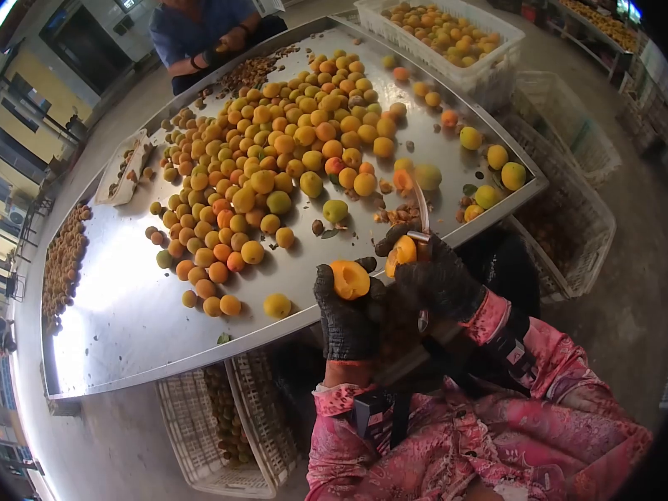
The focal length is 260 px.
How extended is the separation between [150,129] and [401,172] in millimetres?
1051

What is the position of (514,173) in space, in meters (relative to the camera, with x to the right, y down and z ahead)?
(0.341, -0.137, 0.378)

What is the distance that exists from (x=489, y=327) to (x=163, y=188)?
87.3cm

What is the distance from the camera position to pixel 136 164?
2.215 ft

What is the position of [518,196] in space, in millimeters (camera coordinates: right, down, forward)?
(329, -91, 362)

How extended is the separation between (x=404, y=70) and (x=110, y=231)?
107.5 centimetres

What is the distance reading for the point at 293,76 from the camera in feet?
2.184

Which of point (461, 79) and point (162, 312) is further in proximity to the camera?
point (162, 312)

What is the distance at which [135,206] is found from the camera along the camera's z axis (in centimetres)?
69.4

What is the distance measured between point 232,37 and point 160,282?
0.832 meters

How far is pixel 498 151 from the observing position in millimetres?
406

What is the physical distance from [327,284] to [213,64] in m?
0.920

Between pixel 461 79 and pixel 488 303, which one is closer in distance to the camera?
pixel 488 303

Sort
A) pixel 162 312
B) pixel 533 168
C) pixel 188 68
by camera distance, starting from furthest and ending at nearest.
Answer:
1. pixel 188 68
2. pixel 162 312
3. pixel 533 168

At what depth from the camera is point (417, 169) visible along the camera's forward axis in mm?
436

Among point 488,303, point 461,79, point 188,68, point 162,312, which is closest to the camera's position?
point 488,303

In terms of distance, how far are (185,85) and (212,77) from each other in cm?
12.9

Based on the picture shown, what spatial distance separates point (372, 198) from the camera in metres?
0.483

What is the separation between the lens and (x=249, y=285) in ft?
1.648

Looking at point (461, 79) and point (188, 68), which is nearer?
point (461, 79)

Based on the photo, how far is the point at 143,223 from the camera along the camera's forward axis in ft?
2.104

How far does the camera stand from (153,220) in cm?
64.6

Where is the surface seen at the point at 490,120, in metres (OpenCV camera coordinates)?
(0.328, -0.261, 0.406)
